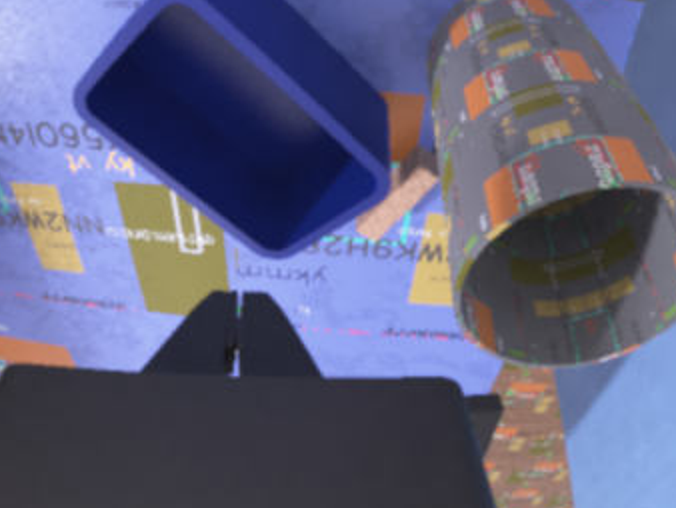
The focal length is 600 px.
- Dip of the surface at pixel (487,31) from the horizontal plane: 89°
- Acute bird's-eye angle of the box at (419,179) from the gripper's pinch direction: 61°
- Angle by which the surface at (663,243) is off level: 90°
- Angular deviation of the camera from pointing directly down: 46°
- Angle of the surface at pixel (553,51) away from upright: 1°
